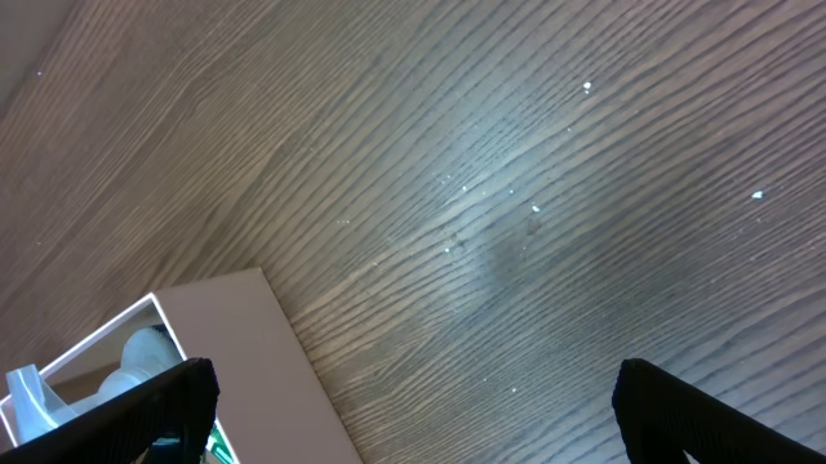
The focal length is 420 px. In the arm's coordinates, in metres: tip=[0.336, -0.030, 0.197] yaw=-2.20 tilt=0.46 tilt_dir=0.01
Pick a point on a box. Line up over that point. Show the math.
Box: pixel (220, 313)
Spot straight below the gripper: (495, 261)
Error right in the image ≈ -0.184 m
Error up in the image ≈ -0.038 m
Image right, in the arm's axes = (cos(yaw), sin(yaw)) = (cos(-2.20), sin(-2.20)) = (-0.589, -0.808)
Image up, in the arm's axes = (-sin(yaw), cos(yaw)) = (0.808, -0.589)
Move = error right × image right + error up × image up = -0.184 × (-0.589, -0.808) + (-0.038) × (0.808, -0.589) = (0.078, 0.171) m
Target = tip + move = (0.336, -0.030) + (0.078, 0.171) = (0.414, 0.141) m
Distance to move = √(0.078² + 0.171²) = 0.188 m
Lined up to begin with (within 0.02 m)? 0.188 ≥ 0.02, so no
